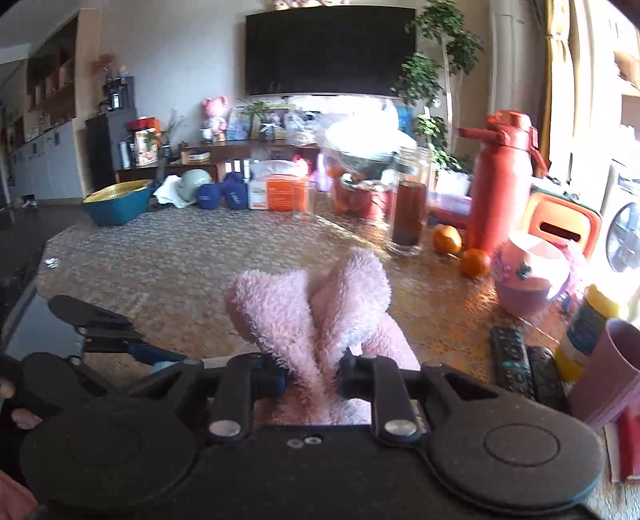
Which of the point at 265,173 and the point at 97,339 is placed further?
the point at 265,173

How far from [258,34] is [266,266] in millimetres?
2060

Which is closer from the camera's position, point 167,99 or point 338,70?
point 338,70

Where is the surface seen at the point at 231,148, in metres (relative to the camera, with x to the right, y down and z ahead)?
(-0.591, -0.893, 1.967)

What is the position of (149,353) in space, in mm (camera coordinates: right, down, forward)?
(-137, 68, 216)

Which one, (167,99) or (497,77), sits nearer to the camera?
(497,77)

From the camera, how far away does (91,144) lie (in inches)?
82.93

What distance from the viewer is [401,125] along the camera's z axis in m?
1.709

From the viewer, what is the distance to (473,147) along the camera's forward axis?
61.56 inches

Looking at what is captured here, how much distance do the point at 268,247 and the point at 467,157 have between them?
1658mm

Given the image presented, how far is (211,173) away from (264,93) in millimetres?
693

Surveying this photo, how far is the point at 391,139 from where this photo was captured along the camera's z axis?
1.810ft

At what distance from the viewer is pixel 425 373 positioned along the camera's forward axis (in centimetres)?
8.5

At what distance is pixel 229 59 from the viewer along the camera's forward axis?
1797 millimetres

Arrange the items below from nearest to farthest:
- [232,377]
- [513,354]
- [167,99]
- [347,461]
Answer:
[347,461] < [232,377] < [513,354] < [167,99]

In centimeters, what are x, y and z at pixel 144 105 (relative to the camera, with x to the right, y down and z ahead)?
(-159.1, -157.1, 213.9)

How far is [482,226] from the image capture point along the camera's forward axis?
0.426m

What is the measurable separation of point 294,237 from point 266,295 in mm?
422

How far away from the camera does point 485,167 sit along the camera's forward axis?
1.285ft

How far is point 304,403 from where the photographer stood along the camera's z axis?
10.3cm

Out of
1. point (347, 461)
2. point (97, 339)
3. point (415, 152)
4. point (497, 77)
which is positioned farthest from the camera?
point (497, 77)

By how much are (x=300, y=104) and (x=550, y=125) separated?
159.0 centimetres

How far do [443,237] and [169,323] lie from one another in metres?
0.435
